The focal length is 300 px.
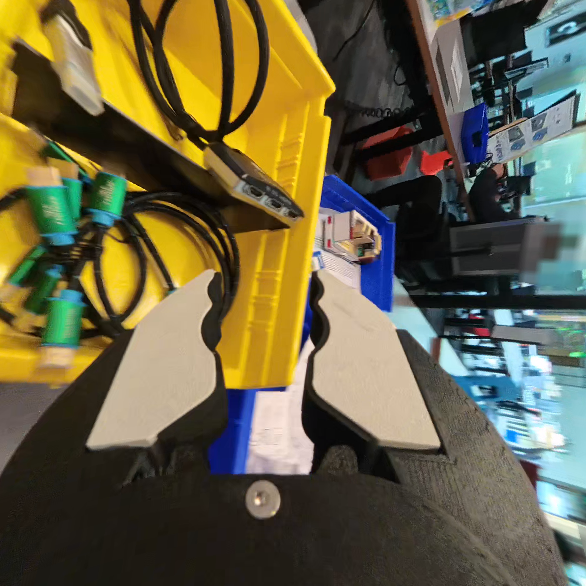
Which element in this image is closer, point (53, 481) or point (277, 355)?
point (53, 481)

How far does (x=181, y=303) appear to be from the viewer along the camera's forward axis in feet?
0.332

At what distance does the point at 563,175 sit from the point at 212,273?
23.125 feet

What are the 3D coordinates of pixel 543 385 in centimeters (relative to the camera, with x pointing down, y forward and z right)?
(140.0, 483.1, 373.9)

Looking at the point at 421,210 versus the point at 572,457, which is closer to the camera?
the point at 421,210

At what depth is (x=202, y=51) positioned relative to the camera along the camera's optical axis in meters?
0.258

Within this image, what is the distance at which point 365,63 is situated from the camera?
103.69 inches

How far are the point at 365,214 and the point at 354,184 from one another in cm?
190.5

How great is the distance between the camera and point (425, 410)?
7.1 centimetres

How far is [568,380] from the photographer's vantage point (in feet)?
15.394

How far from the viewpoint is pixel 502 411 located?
4.885 meters

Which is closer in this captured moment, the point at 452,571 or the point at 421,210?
the point at 452,571

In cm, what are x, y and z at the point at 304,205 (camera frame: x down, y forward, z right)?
(-7.8, 26.9, 0.8)

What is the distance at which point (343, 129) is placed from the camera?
86.28 inches

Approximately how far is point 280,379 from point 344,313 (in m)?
0.151

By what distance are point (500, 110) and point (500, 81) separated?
1327mm

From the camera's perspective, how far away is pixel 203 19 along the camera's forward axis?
9.23 inches

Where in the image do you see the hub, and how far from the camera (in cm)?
(251, 184), 19.7 cm
